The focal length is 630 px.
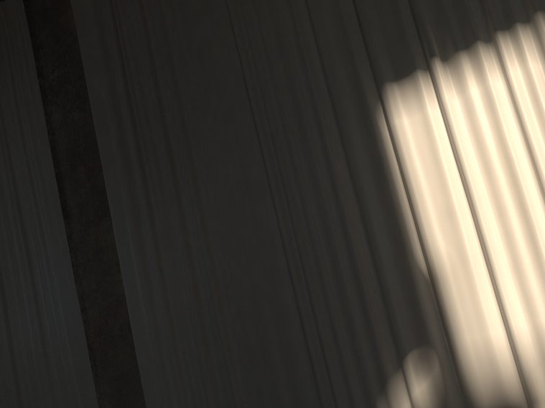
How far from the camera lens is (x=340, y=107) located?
7419 millimetres

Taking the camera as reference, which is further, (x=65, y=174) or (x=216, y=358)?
(x=65, y=174)

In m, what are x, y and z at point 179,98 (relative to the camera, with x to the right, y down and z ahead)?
(-1.24, -1.38, 8.66)

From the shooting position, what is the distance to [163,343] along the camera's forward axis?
8237mm

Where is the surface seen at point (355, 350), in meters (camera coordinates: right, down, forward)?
(0.92, 1.62, 6.87)

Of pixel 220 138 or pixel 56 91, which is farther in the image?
pixel 56 91

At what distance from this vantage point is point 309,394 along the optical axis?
7.06 meters

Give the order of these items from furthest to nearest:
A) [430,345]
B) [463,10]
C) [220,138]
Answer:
[220,138] > [463,10] > [430,345]

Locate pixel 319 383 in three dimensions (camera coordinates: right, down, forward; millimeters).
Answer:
(533, 2027, 6945)

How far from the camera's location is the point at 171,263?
8.30 metres

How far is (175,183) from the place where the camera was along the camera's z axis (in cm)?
848

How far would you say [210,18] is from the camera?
8.60m

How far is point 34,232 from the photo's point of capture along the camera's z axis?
9.73m

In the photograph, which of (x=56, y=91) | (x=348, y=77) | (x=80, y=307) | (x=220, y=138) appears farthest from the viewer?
(x=56, y=91)

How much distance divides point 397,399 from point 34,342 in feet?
18.7

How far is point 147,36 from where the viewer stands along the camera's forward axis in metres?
9.13

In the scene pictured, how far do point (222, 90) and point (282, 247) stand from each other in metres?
2.22

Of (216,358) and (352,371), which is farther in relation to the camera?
(216,358)

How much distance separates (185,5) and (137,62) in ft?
3.37

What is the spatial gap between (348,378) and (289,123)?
3082 millimetres

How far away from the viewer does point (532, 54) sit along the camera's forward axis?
21.5 ft

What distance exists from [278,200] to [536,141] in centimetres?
283

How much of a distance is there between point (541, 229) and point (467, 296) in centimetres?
94
